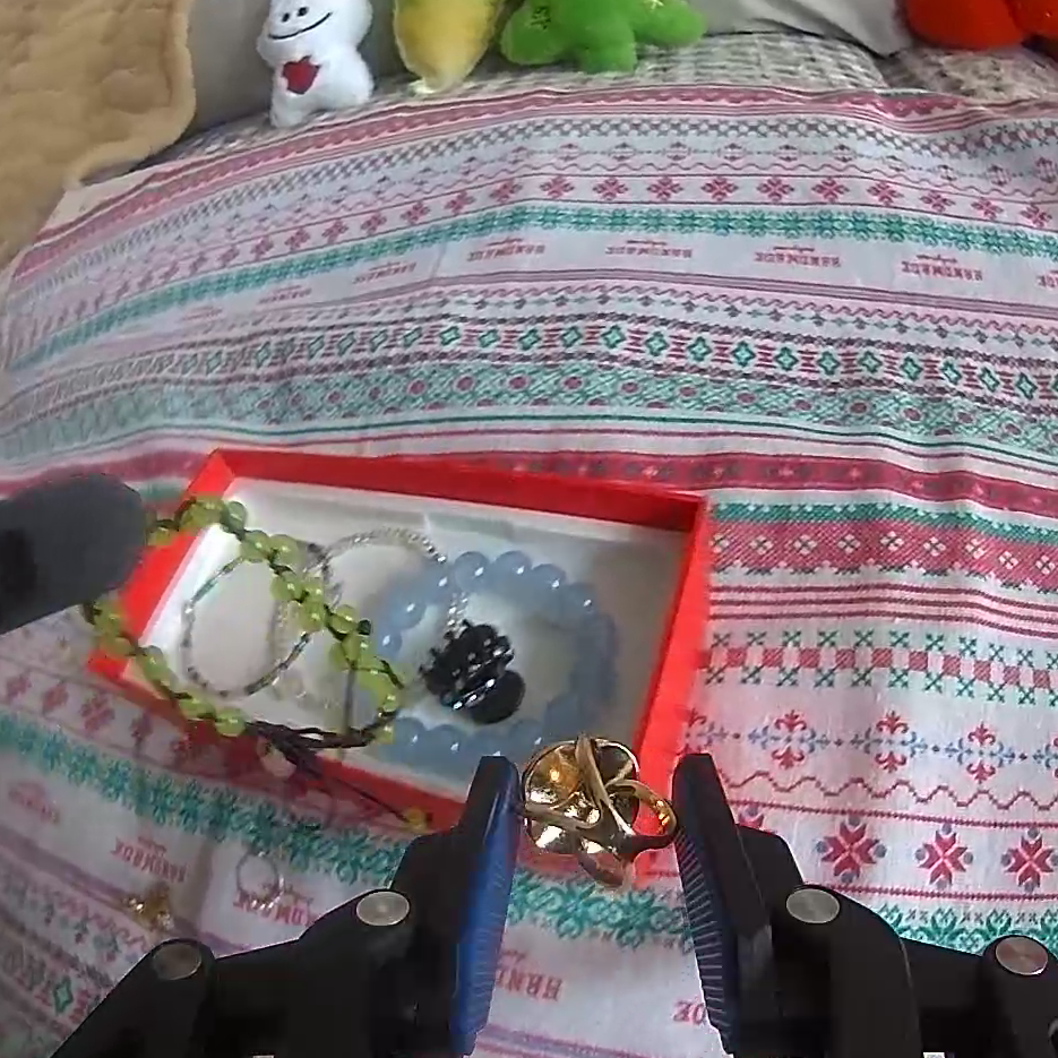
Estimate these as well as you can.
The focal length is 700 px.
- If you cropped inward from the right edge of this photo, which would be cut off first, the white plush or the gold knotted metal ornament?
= the gold knotted metal ornament
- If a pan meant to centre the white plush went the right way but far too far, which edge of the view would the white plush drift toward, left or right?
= right
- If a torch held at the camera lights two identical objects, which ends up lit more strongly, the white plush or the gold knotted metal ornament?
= the gold knotted metal ornament
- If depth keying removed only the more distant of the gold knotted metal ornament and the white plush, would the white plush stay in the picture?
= no
